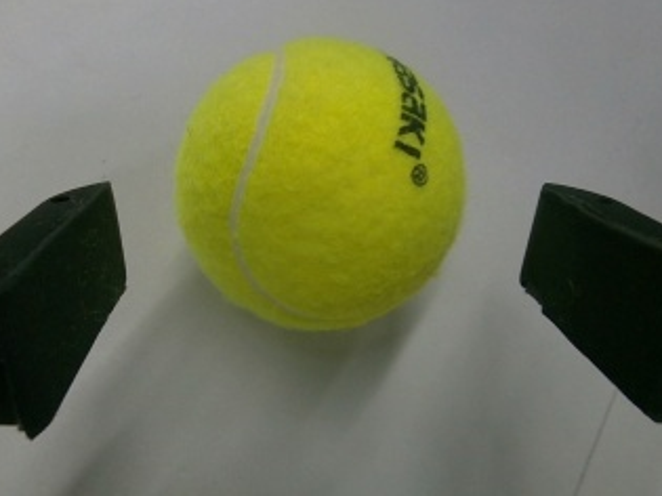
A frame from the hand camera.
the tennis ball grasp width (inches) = 2.2
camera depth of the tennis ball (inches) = 3.0
